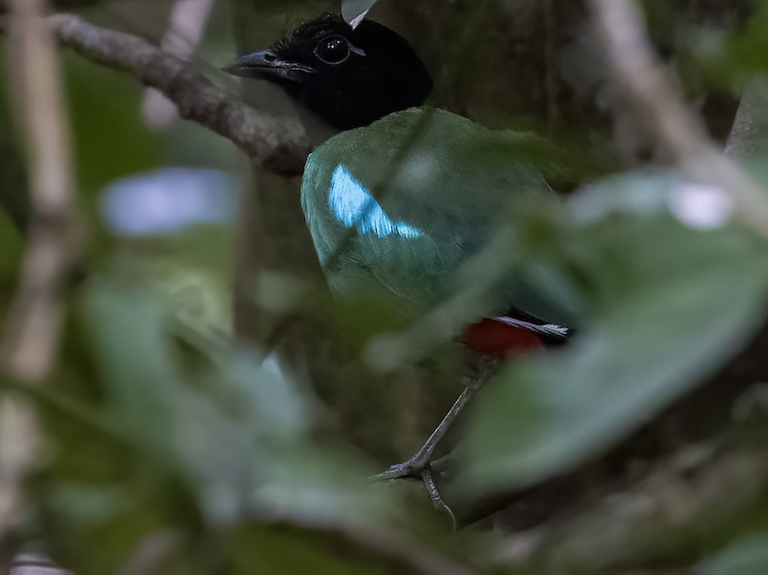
[request] Is the bird seen at (407, 195)'s width under 5.7 centimeters? Return a boolean.
[reply] false
